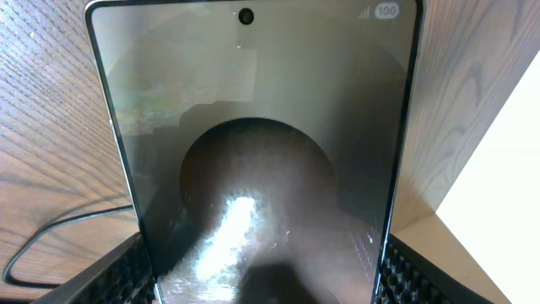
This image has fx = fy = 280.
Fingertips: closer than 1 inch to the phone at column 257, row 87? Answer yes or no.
no
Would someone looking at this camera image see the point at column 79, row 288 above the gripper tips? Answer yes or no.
no
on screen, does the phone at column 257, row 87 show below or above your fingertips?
above
